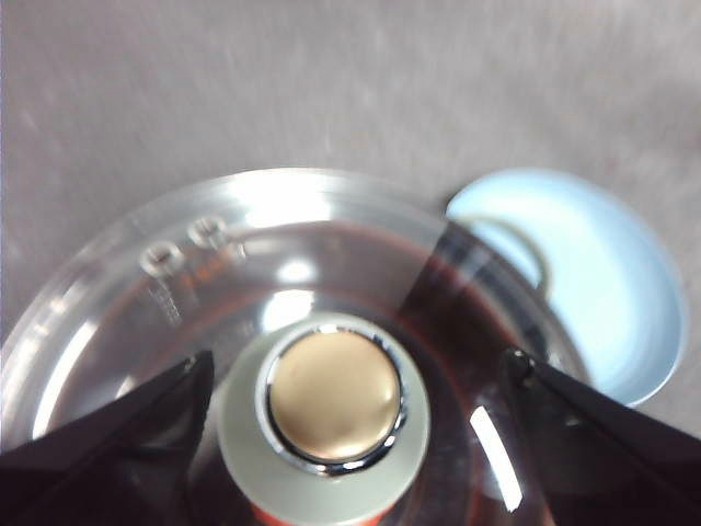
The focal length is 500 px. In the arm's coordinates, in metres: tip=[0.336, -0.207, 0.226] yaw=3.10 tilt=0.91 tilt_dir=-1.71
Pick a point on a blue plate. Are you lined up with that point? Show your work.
Blue plate: pixel (605, 274)
Going straight down, the gripper lands at: (350, 387)
Offset right in the image ~ 0.234 m
Offset up in the image ~ 0.163 m
Image right, in the arm's axes = (cos(yaw), sin(yaw)) = (cos(3.10), sin(3.10)) = (-0.999, 0.042)
Image up, in the arm's axes = (-sin(yaw), cos(yaw)) = (-0.042, -0.999)
Move = offset right * image right + offset up * image up = 0.234 * (-0.999, 0.042) + 0.163 * (-0.042, -0.999) = (-0.241, -0.153) m
Target = tip + move = (0.336, -0.207) + (-0.241, -0.153) = (0.095, -0.360) m
Distance to move = sqrt((-0.241)**2 + (-0.153)**2) = 0.285 m
Lined up (within 0.02 m)? 0.285 >= 0.02, so no
